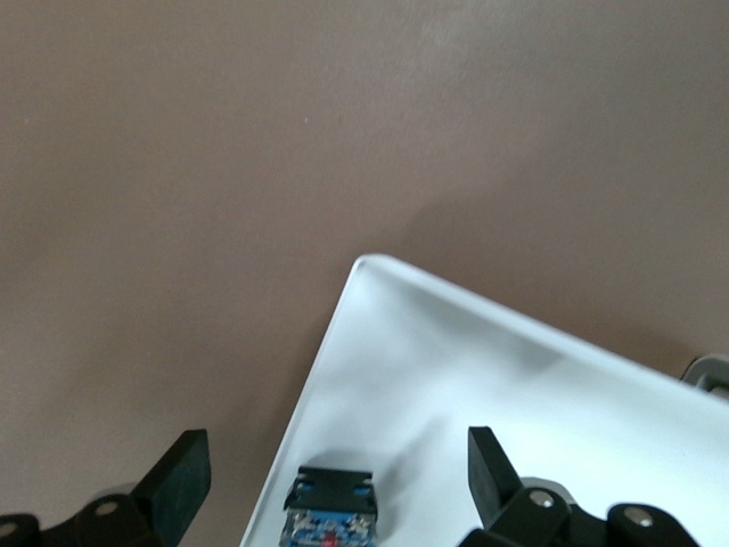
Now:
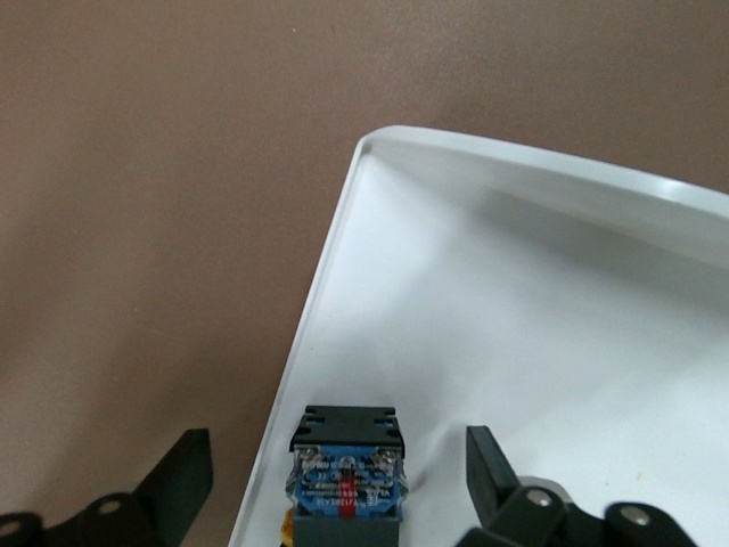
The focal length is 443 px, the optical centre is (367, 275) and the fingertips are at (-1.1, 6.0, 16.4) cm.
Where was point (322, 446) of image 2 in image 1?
[311, 510]
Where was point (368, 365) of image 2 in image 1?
[353, 434]
